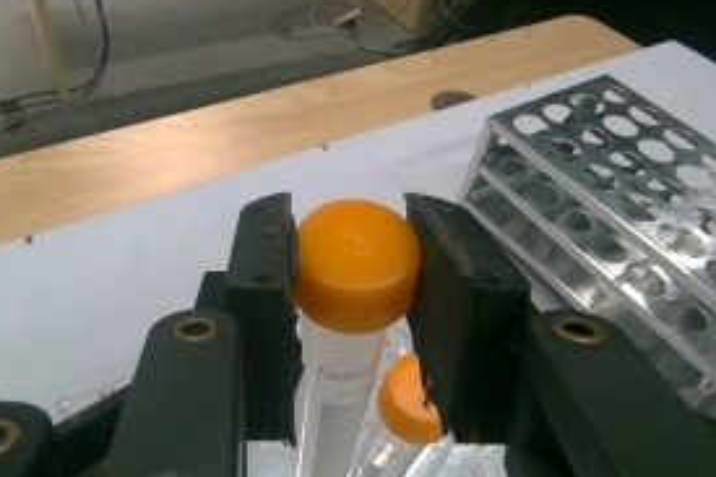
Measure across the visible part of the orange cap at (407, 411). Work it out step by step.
True size ≈ 2.0 cm
Edges: (391, 369), (420, 444)
Size in pixels = √((420 - 391)² + (444 - 369)²) = 80 px
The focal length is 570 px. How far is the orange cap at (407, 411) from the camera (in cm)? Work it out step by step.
Distance = focal length · true size / size in pixels = 570 · 2.0 / 80 = 14.2 cm
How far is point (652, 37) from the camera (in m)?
1.06
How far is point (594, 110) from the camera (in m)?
0.32
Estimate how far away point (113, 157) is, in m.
0.41
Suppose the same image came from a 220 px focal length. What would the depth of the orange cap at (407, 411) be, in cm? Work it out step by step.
Distance = focal length · true size / size in pixels = 220 · 2.0 / 80 = 5.5 cm
